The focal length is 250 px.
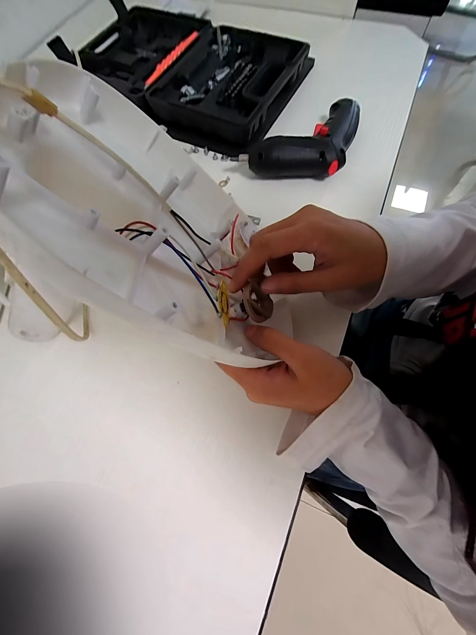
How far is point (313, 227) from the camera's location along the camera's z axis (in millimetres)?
176

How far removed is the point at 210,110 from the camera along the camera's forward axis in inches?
14.58

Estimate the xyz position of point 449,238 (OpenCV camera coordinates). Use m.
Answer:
(0.184, -0.068, 0.216)

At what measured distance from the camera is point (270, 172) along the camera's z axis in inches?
12.84

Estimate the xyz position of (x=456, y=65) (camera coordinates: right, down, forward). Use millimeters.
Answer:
(1441, -1652, 1678)

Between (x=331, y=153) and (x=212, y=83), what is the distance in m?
0.234

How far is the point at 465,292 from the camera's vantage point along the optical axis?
0.923ft

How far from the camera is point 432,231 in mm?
208

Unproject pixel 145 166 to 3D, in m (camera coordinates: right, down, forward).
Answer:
(-0.083, -0.136, 0.233)

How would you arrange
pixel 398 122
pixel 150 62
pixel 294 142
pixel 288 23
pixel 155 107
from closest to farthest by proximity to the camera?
pixel 294 142 < pixel 155 107 < pixel 150 62 < pixel 288 23 < pixel 398 122

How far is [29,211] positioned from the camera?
124mm

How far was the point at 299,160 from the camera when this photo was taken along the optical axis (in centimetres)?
31.3

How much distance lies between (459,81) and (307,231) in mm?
2687

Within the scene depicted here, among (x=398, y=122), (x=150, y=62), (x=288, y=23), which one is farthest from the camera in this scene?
(x=398, y=122)

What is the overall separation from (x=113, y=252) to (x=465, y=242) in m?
0.292

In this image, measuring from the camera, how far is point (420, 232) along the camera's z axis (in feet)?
0.671

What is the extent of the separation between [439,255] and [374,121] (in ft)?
2.066

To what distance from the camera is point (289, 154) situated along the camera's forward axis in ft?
1.022

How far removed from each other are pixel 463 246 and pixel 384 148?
656 millimetres

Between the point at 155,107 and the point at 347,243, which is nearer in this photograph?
the point at 347,243

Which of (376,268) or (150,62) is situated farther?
(150,62)

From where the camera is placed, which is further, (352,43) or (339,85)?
(339,85)

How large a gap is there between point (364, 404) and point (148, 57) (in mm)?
595
